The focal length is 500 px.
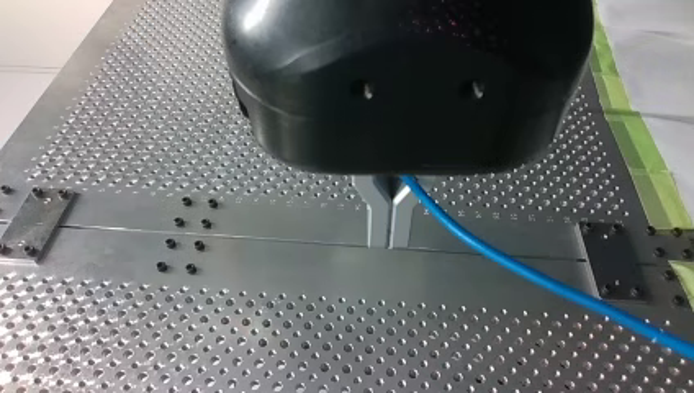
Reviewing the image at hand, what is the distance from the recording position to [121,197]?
1.897ft

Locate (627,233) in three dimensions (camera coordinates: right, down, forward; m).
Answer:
(0.308, 0.024, 0.560)

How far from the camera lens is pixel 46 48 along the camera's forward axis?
173.1cm

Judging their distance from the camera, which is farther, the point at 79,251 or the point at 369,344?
the point at 79,251

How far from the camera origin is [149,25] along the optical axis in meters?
0.821

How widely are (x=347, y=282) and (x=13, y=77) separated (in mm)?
1792

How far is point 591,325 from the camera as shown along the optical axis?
48.7 cm

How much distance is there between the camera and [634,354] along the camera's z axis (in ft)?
1.535

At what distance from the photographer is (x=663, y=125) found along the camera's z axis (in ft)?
2.250

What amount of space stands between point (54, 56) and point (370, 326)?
1.783m

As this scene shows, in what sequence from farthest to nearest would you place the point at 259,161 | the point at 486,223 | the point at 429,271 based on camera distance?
1. the point at 259,161
2. the point at 486,223
3. the point at 429,271

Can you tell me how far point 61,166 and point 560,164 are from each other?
0.618 m

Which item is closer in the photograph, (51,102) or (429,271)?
(429,271)

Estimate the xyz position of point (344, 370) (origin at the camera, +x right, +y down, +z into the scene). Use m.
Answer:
(-0.007, 0.145, 0.455)

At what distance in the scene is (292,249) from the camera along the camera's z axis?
0.535 metres

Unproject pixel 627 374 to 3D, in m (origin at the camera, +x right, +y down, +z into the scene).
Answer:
(0.251, 0.148, 0.456)

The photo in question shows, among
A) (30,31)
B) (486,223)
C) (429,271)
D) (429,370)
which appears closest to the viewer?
(429,370)

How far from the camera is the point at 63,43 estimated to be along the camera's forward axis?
5.629ft

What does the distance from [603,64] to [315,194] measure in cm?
51.5

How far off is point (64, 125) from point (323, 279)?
419mm

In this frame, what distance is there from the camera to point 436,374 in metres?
0.454

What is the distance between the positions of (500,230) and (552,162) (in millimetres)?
139

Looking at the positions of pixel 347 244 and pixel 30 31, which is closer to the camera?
pixel 347 244
